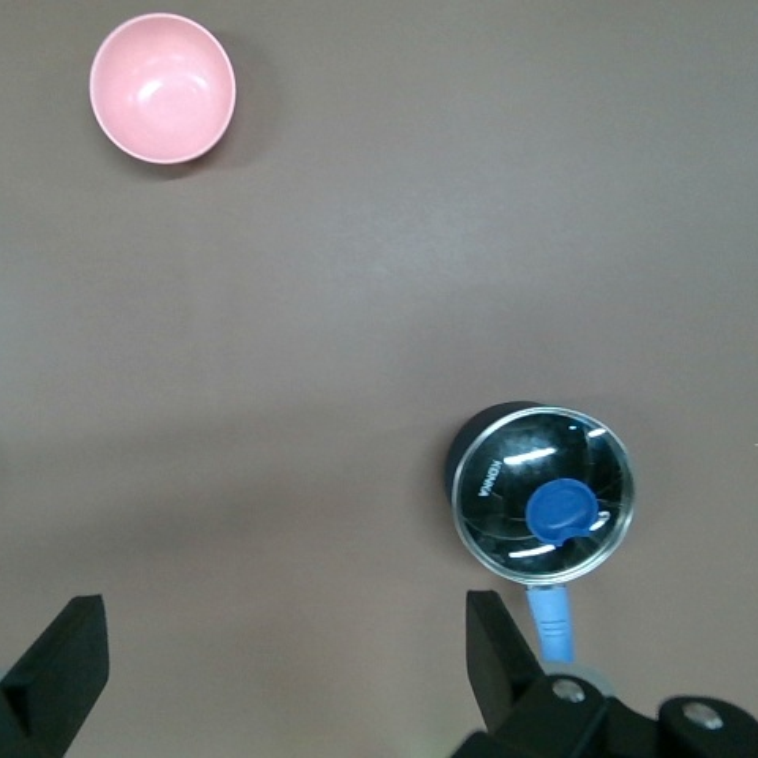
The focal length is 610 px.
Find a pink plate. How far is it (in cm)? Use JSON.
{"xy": [163, 79], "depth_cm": 60.7}
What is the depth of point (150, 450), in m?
0.659
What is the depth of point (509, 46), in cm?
60.7
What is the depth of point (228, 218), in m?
0.630
